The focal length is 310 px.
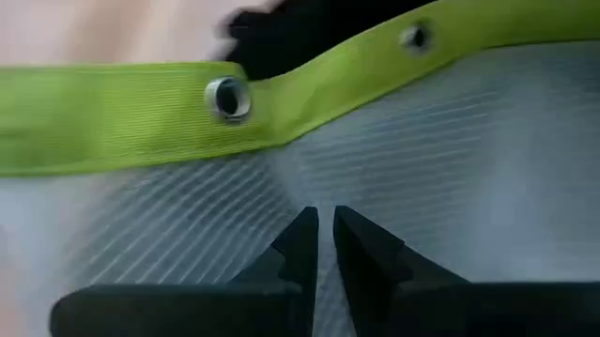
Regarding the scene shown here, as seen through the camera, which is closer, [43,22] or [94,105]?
[94,105]

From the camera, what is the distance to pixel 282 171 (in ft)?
0.453

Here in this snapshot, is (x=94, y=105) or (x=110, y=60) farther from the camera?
(x=110, y=60)

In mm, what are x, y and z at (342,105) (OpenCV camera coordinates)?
(19, -29, 139)

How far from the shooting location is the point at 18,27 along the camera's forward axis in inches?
6.19

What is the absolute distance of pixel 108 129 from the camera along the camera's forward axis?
0.416 ft

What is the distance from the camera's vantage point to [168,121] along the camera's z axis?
0.128 metres

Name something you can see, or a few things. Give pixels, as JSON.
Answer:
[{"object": "white mesh bag", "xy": [451, 159]}]

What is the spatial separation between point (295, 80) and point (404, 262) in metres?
0.096

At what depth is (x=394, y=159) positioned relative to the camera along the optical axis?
136 millimetres

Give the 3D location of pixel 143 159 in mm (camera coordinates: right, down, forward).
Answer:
(-67, -4, 128)

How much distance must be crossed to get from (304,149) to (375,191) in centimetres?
3.7

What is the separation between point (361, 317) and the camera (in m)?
0.077

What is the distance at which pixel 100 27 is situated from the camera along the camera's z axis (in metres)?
0.166

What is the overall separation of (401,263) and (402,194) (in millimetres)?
75

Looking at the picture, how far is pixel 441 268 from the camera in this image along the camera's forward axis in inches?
2.46

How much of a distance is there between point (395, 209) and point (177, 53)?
0.138m
